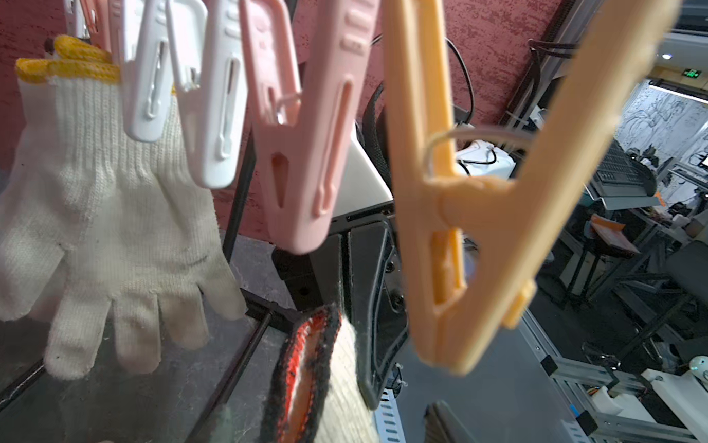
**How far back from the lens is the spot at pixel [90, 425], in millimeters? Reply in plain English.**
From the viewpoint of this photo, the spot at pixel [90, 425] is 338 millimetres away.

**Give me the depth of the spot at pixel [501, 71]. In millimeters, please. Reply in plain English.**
The camera depth at the spot at pixel [501, 71] is 663 millimetres.

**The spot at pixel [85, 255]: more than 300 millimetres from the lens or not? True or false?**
False.

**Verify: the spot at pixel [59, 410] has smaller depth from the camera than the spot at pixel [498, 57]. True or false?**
True.

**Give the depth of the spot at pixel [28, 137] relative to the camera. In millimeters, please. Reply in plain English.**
The depth of the spot at pixel [28, 137] is 179 millimetres.

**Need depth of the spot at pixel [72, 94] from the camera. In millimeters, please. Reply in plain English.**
From the lens, the spot at pixel [72, 94] is about 166 millimetres away.

